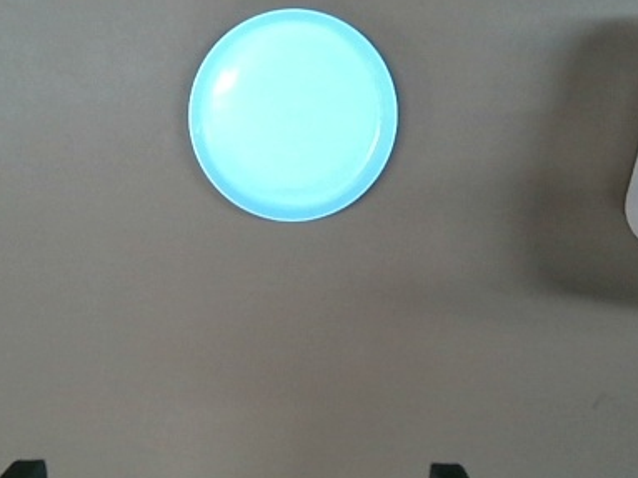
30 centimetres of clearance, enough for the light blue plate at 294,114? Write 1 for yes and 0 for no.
1
